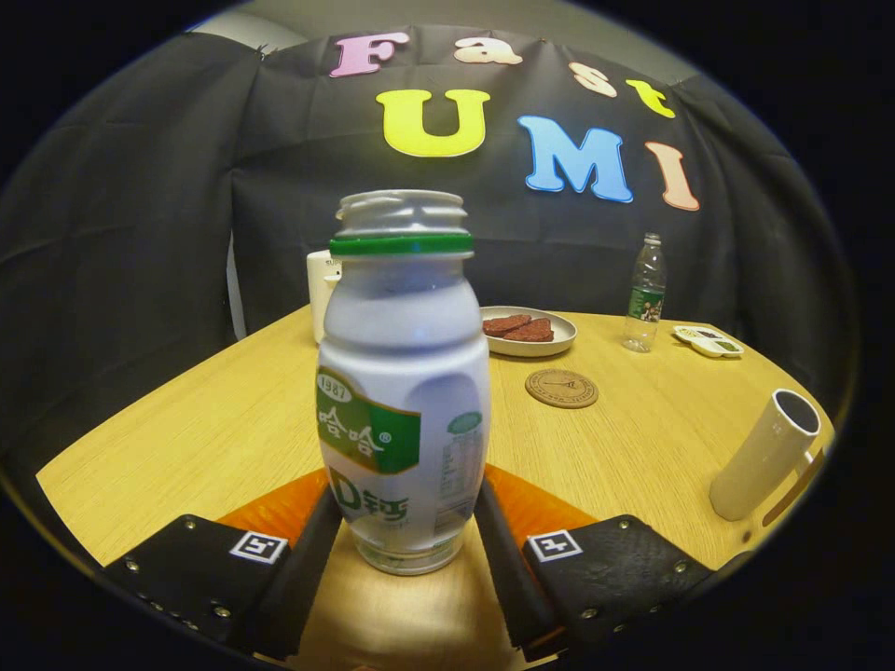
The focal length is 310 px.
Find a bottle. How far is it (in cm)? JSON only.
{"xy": [402, 350], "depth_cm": 7.6}
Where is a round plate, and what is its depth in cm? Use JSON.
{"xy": [514, 348], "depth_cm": 39.7}
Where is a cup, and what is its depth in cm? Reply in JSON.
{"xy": [323, 268], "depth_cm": 37.9}
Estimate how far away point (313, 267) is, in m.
0.385
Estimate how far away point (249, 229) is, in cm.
69.9
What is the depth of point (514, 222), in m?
0.656
